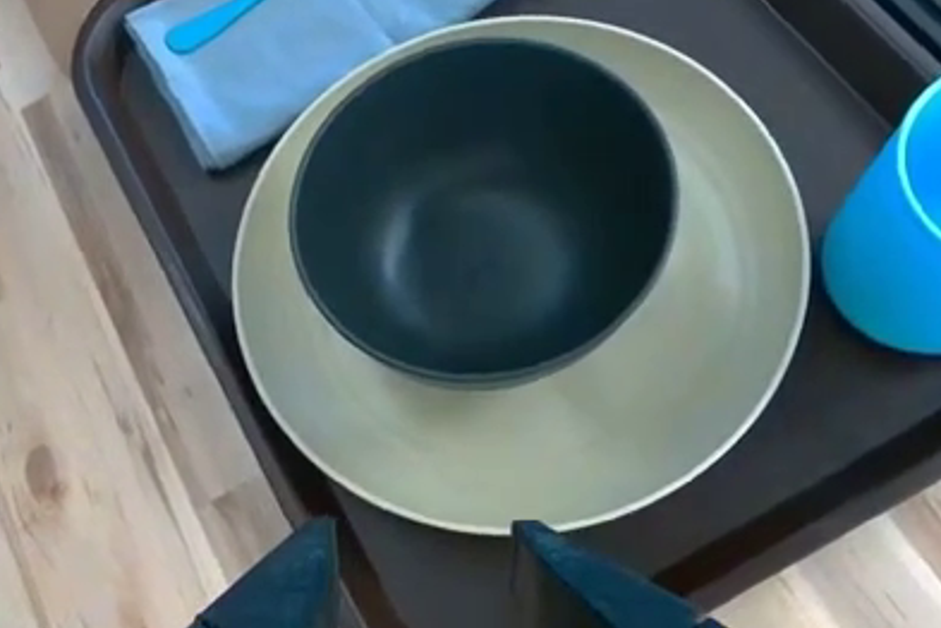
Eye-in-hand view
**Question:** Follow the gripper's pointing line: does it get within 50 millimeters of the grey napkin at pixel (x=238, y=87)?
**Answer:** No.

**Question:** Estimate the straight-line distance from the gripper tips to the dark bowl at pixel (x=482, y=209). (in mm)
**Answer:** 280 millimeters.

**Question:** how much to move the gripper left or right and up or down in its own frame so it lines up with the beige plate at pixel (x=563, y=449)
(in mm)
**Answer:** Right 77 millimeters, down 78 millimeters.

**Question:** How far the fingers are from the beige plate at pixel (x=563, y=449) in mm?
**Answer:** 249 millimeters.

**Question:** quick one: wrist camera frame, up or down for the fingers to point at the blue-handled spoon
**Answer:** Up.

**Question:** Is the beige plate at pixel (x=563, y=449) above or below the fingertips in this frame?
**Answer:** Above.

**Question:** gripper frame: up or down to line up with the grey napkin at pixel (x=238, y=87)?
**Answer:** Up.

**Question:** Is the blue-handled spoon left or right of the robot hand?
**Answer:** Left.

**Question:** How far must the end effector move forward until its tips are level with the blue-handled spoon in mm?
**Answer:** 395 millimeters.

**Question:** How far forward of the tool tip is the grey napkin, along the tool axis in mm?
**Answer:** 368 millimeters.

